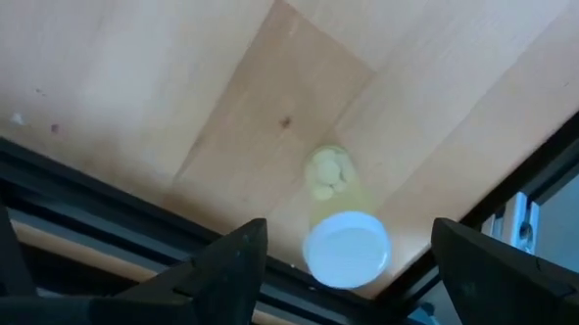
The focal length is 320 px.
Prompt: In a straight line, how far is the white cap from the fingertips?
Response: 1 cm

